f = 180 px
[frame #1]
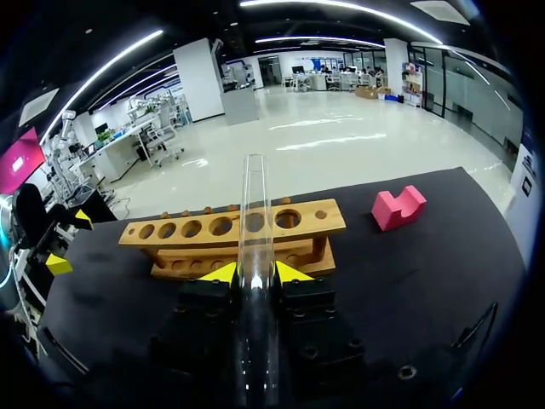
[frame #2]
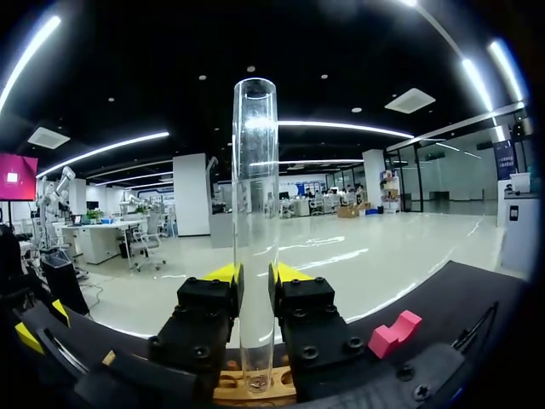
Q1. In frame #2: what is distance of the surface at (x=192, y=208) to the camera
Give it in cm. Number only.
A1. 471.3

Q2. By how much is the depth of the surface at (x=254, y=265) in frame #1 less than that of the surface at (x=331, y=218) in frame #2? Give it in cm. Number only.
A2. 539.9

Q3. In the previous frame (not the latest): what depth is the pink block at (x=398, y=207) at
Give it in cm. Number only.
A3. 18.7

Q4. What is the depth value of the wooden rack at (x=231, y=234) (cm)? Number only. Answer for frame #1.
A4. 14.6

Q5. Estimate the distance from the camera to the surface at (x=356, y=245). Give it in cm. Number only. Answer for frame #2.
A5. 291.9

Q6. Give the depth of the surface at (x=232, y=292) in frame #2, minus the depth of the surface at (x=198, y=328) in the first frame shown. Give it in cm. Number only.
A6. 2.8

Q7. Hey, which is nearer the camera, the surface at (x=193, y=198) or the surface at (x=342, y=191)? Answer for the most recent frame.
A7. surface at (x=193, y=198)

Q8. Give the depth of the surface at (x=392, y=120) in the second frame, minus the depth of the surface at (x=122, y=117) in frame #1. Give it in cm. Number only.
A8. -95.6

